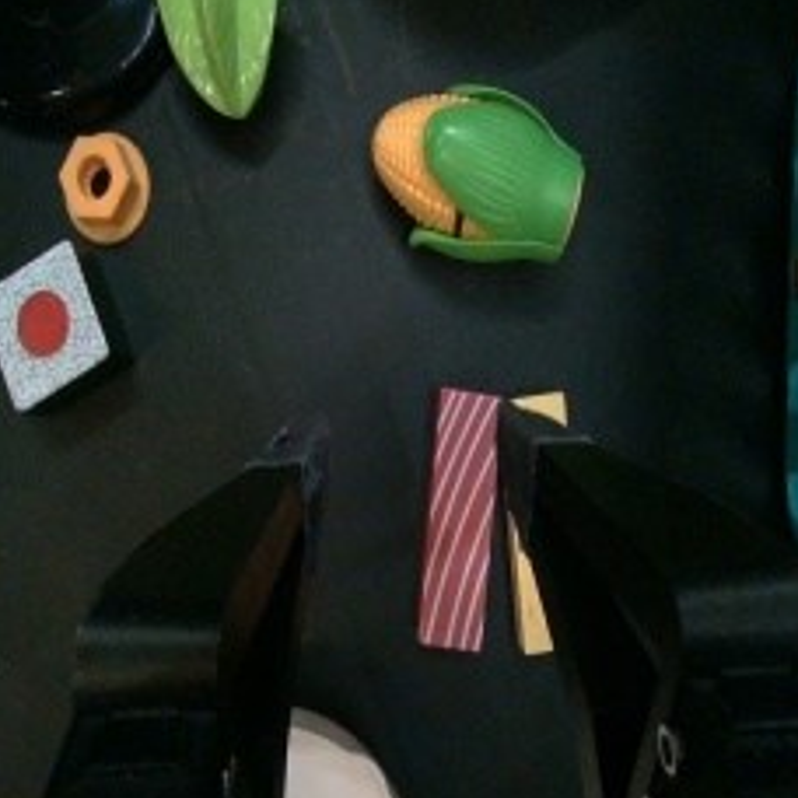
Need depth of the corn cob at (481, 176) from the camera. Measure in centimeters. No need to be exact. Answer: 19 cm.
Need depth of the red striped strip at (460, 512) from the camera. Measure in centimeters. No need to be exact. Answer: 21 cm.
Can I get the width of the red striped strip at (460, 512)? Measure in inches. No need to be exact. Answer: 1 in.
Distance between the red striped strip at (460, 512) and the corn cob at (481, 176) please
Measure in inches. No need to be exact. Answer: 4 in.
